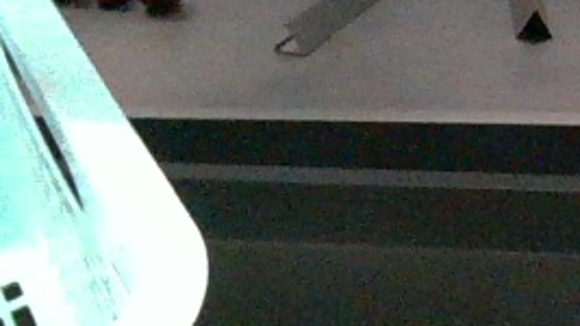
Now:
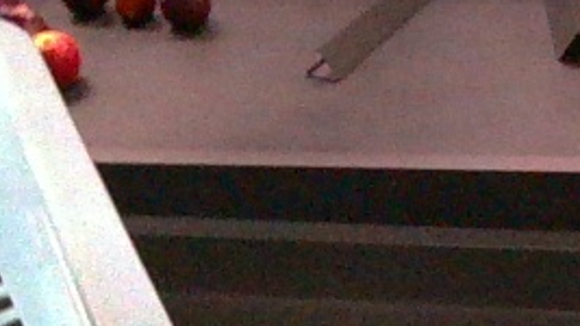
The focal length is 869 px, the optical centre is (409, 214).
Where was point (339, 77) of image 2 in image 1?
[307, 51]
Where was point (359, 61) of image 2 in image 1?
[325, 37]
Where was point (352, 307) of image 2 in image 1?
[309, 247]
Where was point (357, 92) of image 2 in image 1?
[322, 63]
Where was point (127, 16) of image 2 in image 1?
out of view
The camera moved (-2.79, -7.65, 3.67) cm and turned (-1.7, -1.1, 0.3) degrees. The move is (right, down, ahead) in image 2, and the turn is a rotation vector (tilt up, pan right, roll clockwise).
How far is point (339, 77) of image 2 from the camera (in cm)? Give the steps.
Same point in image 1: (307, 51)
Lens distortion: small
Corrected for the turn = (307, 51) rotated by (1.7, 1.1, -0.3) degrees = (322, 25)
Parallax in y = 25 - 77 = -52 px
Pixels from centre = 25 - 214 = -189 px
Depth = (focal length · move down - pixels from centre · move ahead) / parallax = (869 · (-7.65) - (-189) · 3.67) / (-52) = (-6647.85 - (-693.63)) / (-52) = -5954.22 / (-52) = 114.5 cm
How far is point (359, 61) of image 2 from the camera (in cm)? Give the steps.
Same point in image 1: (325, 37)
Lens distortion: small
Corrected for the turn = (325, 37) rotated by (1.7, 1.1, -0.3) degrees = (340, 11)
Parallax in y = 11 - 61 = -50 px
Pixels from centre = 11 - 214 = -203 px
Depth = (focal length · move down - pixels from centre · move ahead) / parallax = (869 · (-7.65) - (-203) · 3.67) / (-50) = (-6647.85 - (-745.01)) / (-50) = -5902.84 / (-50) = 118.1 cm
